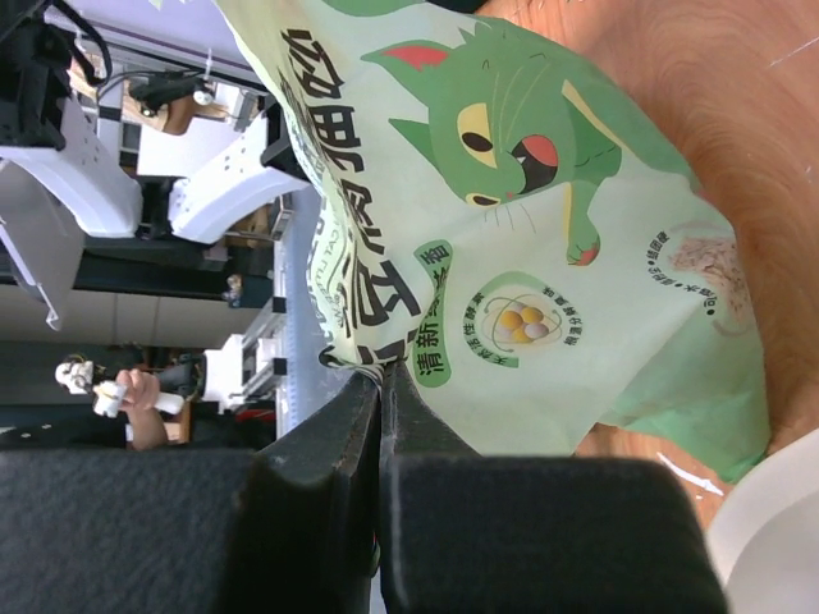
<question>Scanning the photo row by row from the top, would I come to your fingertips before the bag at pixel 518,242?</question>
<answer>No</answer>
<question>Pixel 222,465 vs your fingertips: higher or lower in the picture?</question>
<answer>Lower</answer>
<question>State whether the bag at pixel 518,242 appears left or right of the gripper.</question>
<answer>Right</answer>
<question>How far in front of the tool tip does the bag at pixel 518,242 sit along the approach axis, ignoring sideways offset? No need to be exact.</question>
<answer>Roughly 4 cm</answer>
